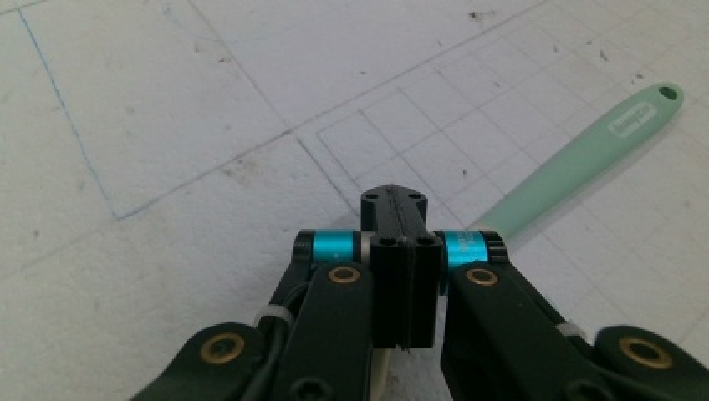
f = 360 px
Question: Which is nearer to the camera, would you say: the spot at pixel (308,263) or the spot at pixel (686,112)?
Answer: The spot at pixel (308,263).

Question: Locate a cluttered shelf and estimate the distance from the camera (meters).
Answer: Not found.

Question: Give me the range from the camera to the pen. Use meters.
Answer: Not in this picture.

